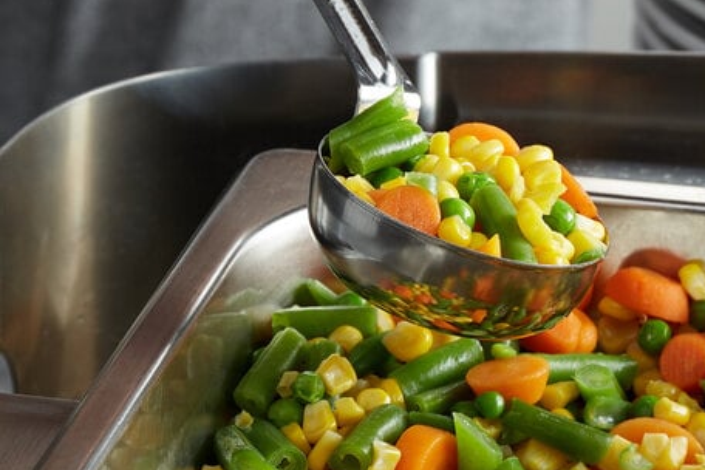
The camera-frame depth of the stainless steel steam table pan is 73 centimetres.
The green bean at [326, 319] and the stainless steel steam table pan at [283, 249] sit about 3 centimetres from each other.
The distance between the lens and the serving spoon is 71 centimetres.
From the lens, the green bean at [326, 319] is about 73 centimetres away.
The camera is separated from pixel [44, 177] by 76 centimetres.
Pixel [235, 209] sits 73 centimetres from the camera.
